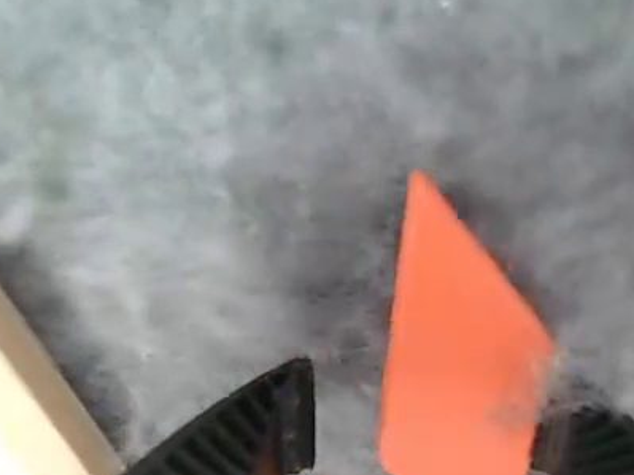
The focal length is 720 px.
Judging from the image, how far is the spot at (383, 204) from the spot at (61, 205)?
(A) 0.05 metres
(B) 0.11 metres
(A)
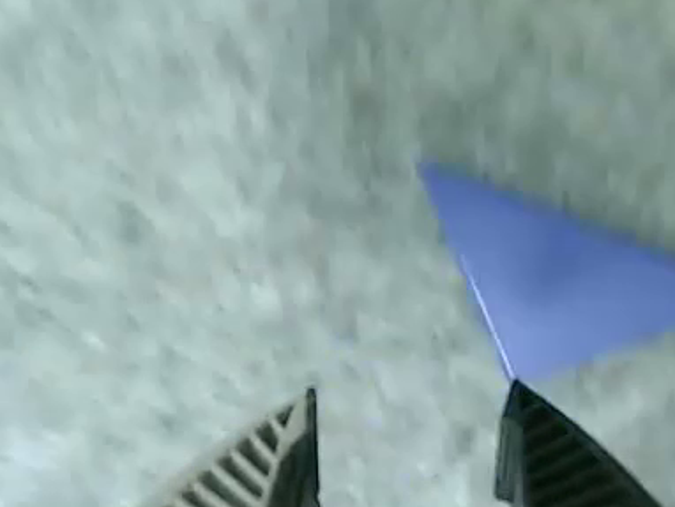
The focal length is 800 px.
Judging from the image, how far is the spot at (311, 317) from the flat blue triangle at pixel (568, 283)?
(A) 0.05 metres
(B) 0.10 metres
(A)
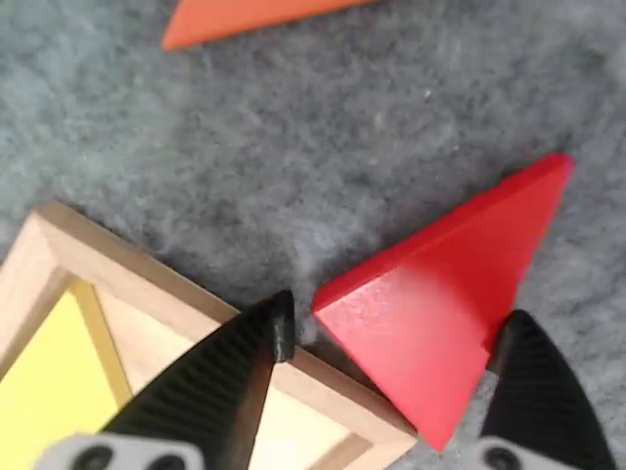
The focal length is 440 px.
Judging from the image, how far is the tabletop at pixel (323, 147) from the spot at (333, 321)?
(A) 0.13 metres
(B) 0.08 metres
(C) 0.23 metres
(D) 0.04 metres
(D)
